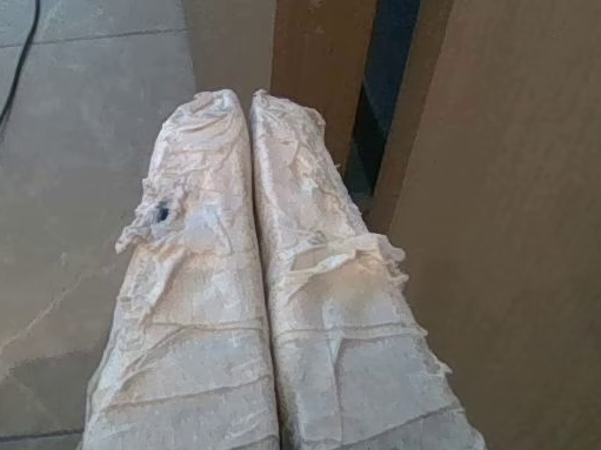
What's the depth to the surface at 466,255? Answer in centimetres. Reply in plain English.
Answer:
The distance from the camera to the surface at 466,255 is 35.5 centimetres.
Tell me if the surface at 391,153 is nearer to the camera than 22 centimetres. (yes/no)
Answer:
no
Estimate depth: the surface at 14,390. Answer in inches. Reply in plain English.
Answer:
The surface at 14,390 is at a depth of 30.9 inches.
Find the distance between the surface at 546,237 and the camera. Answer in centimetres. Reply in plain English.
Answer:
Looking through the camera, the surface at 546,237 is about 28.7 centimetres away.
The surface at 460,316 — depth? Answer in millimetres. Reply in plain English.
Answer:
The camera sees the surface at 460,316 at a depth of 371 millimetres.
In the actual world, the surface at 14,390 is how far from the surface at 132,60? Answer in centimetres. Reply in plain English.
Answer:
From the surface at 14,390 to the surface at 132,60 it is 52.7 centimetres.
